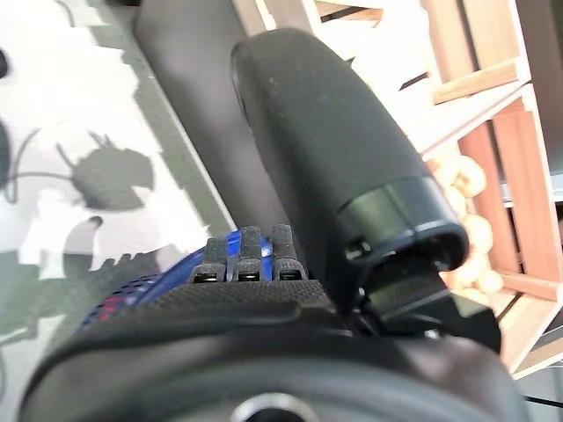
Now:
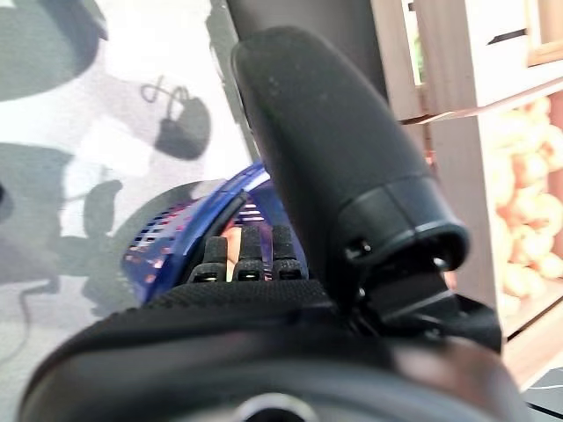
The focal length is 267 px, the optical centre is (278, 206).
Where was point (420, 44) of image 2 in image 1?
hidden
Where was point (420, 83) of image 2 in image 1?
hidden
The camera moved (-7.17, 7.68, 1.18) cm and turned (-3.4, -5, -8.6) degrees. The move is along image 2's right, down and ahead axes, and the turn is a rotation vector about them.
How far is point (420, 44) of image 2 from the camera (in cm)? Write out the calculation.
In image 1: hidden, so can't triangulate
Depth by eye ≈ 32.9 cm
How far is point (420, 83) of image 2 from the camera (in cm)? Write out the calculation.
In image 1: hidden, so can't triangulate
Depth by eye ≈ 34.8 cm
